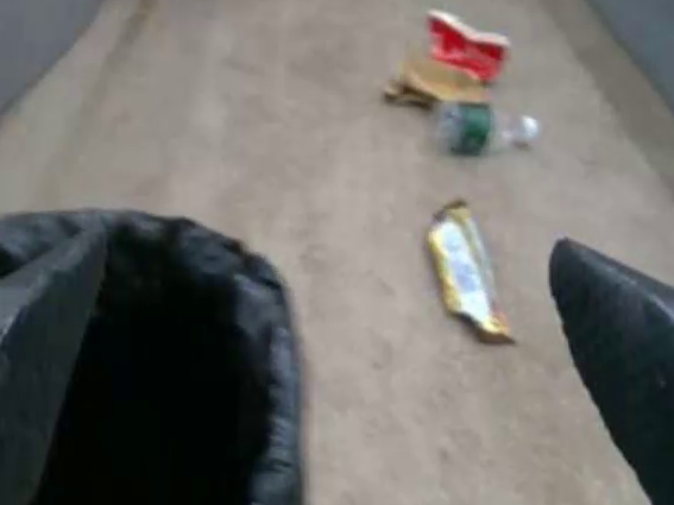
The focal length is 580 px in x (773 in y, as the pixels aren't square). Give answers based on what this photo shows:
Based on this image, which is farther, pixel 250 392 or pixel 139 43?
pixel 139 43

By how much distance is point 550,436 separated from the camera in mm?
641

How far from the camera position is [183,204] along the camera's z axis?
830 millimetres

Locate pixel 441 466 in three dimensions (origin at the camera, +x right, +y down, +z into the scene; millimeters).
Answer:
(105, 164, 603)

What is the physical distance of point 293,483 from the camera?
25.6 cm

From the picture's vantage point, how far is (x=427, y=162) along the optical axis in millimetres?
967

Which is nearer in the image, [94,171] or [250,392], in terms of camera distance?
[250,392]

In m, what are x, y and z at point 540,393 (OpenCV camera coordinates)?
(0.228, 0.120, 0.678)

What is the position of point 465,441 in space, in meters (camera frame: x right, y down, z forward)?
(0.134, 0.150, 0.626)

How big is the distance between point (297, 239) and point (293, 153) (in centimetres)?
17.4

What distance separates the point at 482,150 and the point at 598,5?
69.4 cm

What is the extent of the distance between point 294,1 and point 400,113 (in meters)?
0.453

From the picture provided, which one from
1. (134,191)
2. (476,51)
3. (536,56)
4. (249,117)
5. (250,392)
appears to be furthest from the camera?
(536,56)

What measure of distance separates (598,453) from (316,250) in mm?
381

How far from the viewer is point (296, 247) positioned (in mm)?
797

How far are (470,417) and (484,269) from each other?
0.610 ft

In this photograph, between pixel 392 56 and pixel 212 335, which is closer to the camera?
pixel 212 335

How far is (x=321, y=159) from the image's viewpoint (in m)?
0.942

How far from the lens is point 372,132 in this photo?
1012mm

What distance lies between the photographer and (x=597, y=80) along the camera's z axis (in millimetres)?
1229

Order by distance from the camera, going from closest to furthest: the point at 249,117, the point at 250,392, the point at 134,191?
the point at 250,392, the point at 134,191, the point at 249,117

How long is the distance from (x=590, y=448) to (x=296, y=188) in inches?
18.66

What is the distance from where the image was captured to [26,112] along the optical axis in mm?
949
